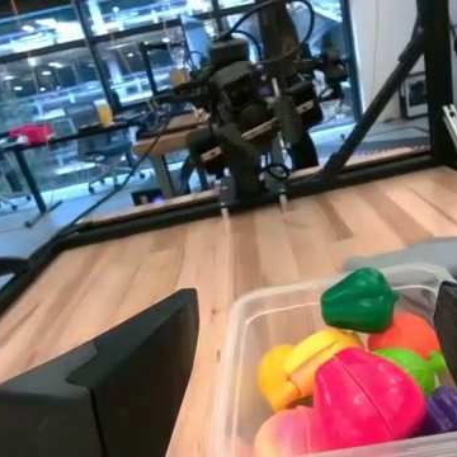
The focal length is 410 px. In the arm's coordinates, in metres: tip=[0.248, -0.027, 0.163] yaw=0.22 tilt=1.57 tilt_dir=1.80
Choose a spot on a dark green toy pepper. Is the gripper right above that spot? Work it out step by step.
Dark green toy pepper: pixel (361, 298)
Spot straight below the gripper: below the picture
Offset right in the picture ≈ 0.033 m
Offset up in the picture ≈ 0.160 m
Picture right, in the arm's axes = (cos(yaw), sin(yaw)) = (cos(0.22), sin(0.22)) = (0.976, 0.218)
Picture up, in the arm's axes = (-sin(yaw), cos(yaw)) = (-0.218, 0.976)
Move = offset right · picture right + offset up · picture up = 0.033 · (0.976, 0.218) + 0.160 · (-0.218, 0.976) = (-0.003, 0.163) m
Goal = tip + move = (0.248, -0.027) + (-0.003, 0.163) = (0.245, 0.136) m
Distance to move = √((-0.003)² + 0.163²) = 0.163 m
Lined up (within 0.02 m)? 0.163 ≥ 0.02, so no
